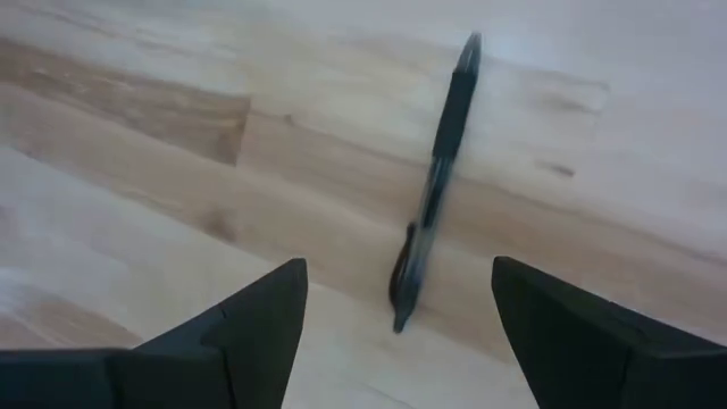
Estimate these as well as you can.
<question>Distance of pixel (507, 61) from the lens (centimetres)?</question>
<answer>16.0 centimetres, roughly.</answer>
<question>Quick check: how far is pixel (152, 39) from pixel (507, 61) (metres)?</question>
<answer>Just about 0.198 metres.</answer>
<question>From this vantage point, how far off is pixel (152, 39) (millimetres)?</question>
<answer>The camera is 215 millimetres from pixel (152, 39).</answer>
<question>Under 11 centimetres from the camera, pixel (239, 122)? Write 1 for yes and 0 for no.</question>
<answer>0</answer>
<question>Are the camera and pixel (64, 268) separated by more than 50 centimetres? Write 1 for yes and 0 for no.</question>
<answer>0</answer>
